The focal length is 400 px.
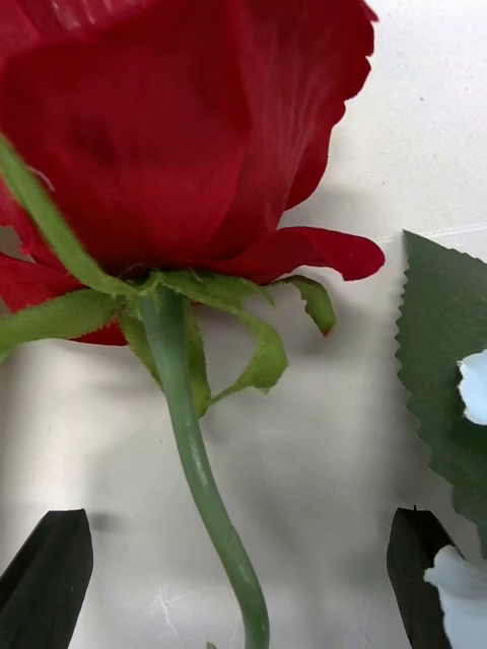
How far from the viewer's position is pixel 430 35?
11.7 centimetres

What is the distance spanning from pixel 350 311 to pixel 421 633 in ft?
0.262

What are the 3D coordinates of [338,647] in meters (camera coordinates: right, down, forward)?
(0.028, 0.093, 0.114)

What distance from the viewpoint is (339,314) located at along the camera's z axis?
0.115m

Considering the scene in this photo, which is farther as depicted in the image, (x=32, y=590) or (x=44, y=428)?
(x=44, y=428)

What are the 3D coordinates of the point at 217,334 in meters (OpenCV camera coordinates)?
(-0.007, 0.003, 0.115)

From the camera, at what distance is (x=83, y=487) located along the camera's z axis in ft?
0.377

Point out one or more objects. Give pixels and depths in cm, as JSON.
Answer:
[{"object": "red flower", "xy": [171, 123], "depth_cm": 5.4}]

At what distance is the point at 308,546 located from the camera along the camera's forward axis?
0.375 ft

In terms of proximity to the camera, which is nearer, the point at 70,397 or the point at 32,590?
the point at 32,590

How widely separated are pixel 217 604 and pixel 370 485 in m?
0.056

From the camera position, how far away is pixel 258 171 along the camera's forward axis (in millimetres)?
65

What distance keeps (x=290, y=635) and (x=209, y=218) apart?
0.393ft

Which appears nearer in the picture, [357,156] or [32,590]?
[32,590]

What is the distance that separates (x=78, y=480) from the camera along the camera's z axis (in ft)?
0.377

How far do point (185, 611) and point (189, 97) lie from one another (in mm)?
130

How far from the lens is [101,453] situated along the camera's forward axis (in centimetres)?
11.5

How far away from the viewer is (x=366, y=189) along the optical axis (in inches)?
4.57
